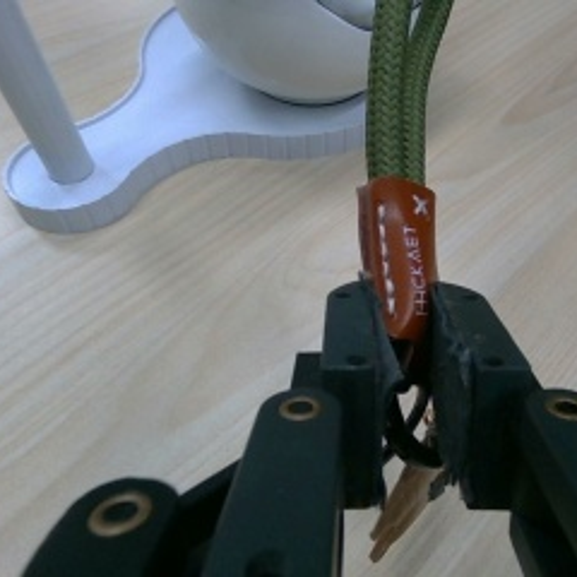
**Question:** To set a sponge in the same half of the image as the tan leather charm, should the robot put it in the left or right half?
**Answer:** right

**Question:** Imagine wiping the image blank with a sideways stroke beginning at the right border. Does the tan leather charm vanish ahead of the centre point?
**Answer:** yes

